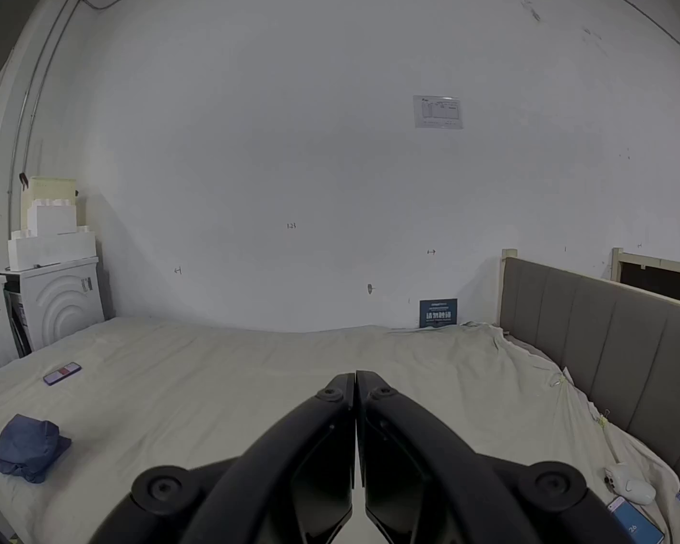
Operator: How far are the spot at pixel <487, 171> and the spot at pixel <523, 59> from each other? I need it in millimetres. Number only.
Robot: 741
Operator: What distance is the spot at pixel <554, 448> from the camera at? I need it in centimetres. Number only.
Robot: 35.2
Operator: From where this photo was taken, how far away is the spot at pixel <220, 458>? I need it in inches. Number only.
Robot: 17.5
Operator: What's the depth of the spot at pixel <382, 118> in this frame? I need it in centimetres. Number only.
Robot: 106.4
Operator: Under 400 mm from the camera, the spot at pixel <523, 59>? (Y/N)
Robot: N
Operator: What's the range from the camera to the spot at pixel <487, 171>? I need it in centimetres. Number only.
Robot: 105.7
